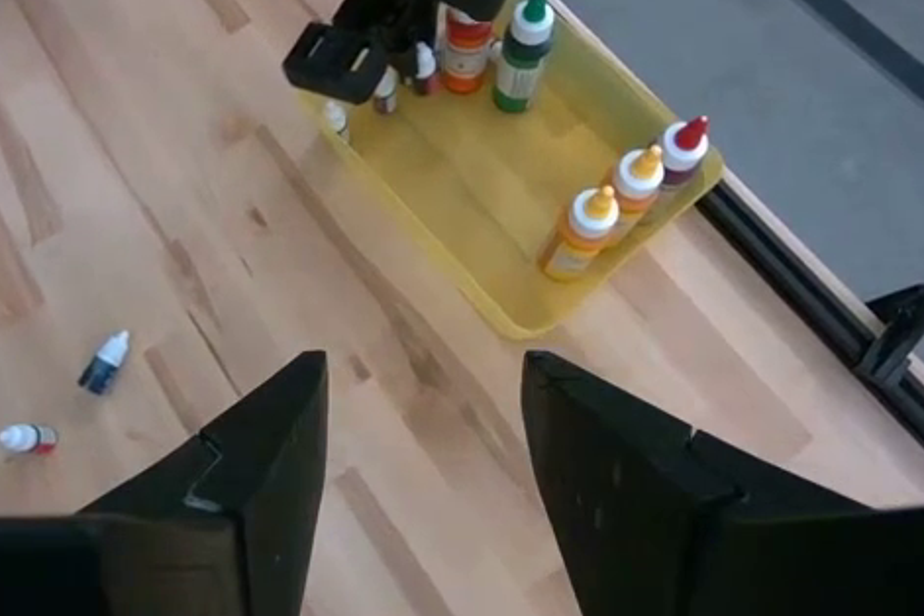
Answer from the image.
Suppose the white cap at (16, 438) is to be moved into the green-capped bottle at (530, 32)'s column of the photo. Is the needed shift toward the left? no
If the photo were a map with north at the top, would the red cap at (687, 140) be south of the white cap at (16, 438)? no
After rotating the image 180 degrees, is the green-capped bottle at (530, 32) on the right or left of the red cap at (687, 140)? right
Looking at this photo directly, which side of the picture is the red cap at (687, 140) on, right or left? right
Sweeping upward from the bottom border of the picture, would the red cap at (687, 140) be reached after the green-capped bottle at (530, 32)? no
